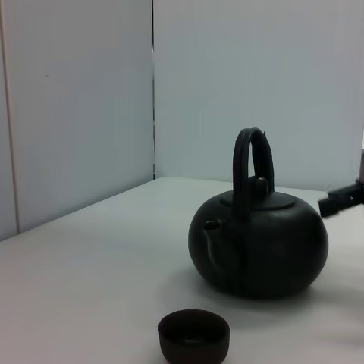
estimated depth of the teapot at (258, 242):
40.1 centimeters
deeper object, the teacup at (193, 335) vs the spot at (161, 81):
the spot at (161, 81)
camera range to the spot at (34, 171):
64.0 centimeters
range the spot at (155, 239) to the teacup at (193, 335):
24.2 centimeters
nearest to cam (the spot at (124, 52)|the spot at (29, 107)):
the spot at (29, 107)
